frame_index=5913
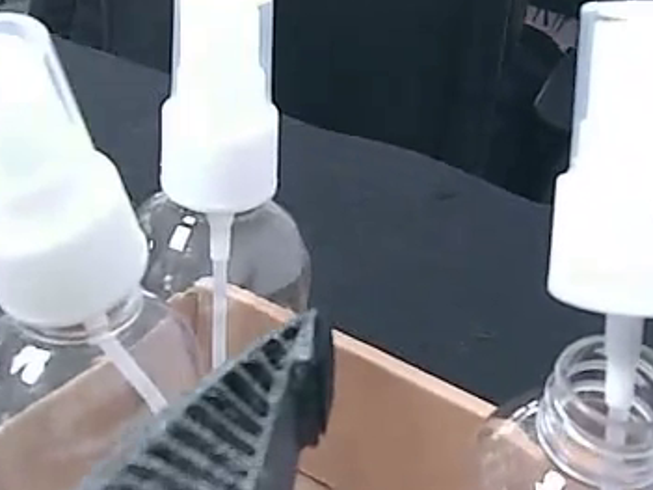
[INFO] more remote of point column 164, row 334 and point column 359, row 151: point column 359, row 151
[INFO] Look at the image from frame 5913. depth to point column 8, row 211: 117 mm
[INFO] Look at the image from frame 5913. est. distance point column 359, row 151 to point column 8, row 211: 252 mm
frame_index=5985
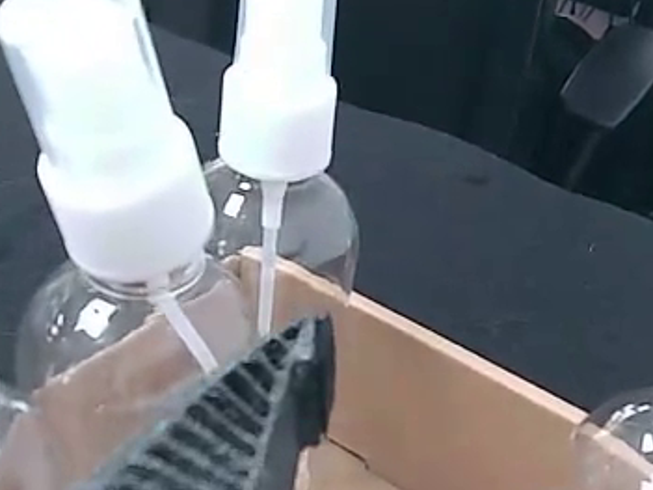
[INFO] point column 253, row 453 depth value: 100 mm
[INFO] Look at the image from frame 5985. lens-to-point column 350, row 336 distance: 216 mm
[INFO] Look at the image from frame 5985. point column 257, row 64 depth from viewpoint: 159 mm
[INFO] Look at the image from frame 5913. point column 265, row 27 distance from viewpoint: 156 mm
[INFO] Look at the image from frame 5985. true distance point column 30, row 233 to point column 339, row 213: 164 mm
